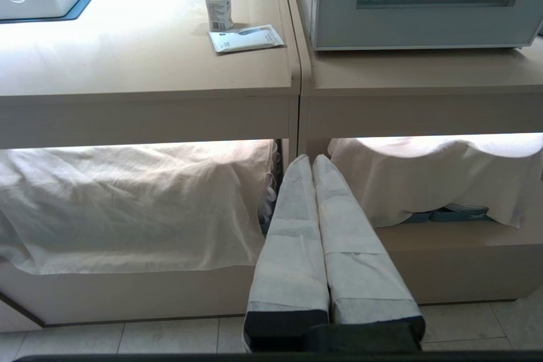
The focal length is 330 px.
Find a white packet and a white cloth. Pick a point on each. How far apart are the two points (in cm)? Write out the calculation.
White packet: pixel (259, 36), depth: about 59.0 cm
White cloth: pixel (107, 209), depth: about 80.2 cm
Gap in the image plane: about 51.0 cm
Depth gap = 80.2 - 59.0 = 21.2 cm
Total distance = sqrt(gap in the image plane^2 + depth gap^2) = sqrt(51.0^2 + 21.2^2) = 55.2 cm
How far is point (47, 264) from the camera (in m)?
0.826
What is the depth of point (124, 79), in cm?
50.1
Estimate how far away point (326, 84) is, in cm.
49.6
